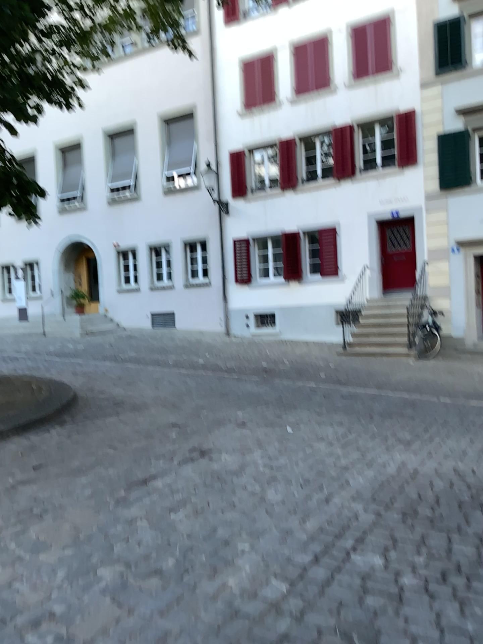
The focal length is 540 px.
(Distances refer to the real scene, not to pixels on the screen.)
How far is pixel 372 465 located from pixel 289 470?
2.40 feet

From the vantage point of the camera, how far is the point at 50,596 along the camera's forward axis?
2389mm

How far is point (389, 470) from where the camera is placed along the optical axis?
4344mm

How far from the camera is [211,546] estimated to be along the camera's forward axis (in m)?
2.91

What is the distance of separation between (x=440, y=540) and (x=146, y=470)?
218 centimetres

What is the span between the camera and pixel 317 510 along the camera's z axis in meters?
3.47

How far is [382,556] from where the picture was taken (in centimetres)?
284

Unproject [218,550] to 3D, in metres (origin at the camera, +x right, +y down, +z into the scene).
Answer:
(-0.11, 1.25, 2.85)

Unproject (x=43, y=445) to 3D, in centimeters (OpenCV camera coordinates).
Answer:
(-176, 116, 477)

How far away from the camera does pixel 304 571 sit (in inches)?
105

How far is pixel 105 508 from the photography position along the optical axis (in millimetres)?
3418

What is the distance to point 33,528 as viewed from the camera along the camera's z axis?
311 centimetres

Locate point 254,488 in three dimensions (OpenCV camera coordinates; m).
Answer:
(0.10, 1.25, 3.86)

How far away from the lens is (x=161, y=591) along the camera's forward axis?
2.44 meters
